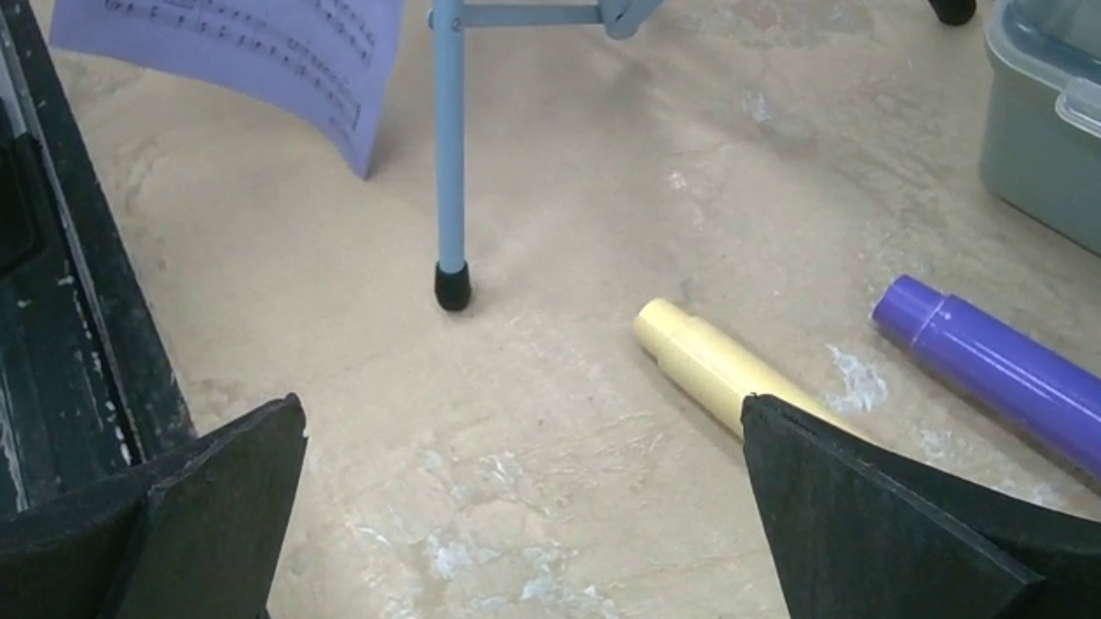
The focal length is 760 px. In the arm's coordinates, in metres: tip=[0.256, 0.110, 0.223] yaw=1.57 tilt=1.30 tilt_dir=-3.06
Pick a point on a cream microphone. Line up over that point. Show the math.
Cream microphone: at (714, 360)
Spot straight below the gripper: (662, 564)
Error right in the picture ≈ 0.034 m
Error up in the picture ≈ 0.077 m
Picture right, in the arm's axes = (cos(yaw), sin(yaw)) = (cos(1.57), sin(1.57)) = (0.001, 1.000)
Picture up, in the arm's axes = (-sin(yaw), cos(yaw)) = (-1.000, 0.001)
Move = error right × picture right + error up × picture up = 0.034 × (0.001, 1.000) + 0.077 × (-1.000, 0.001) = (-0.077, 0.034) m
Goal = tip + move = (0.256, 0.110) + (-0.077, 0.034) = (0.179, 0.144) m
Length of the move = √((-0.077)² + 0.034²) = 0.084 m
Lined up already (within 0.02 m)? 0.084 ≥ 0.02, so no
